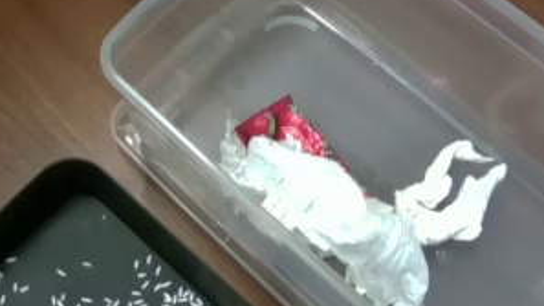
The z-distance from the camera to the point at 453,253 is 40.2cm.
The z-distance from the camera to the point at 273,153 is 36.2cm.
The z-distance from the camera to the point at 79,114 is 41.2cm.
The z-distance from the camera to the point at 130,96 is 30.5cm.
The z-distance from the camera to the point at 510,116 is 41.4cm.
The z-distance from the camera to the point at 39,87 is 41.7cm.
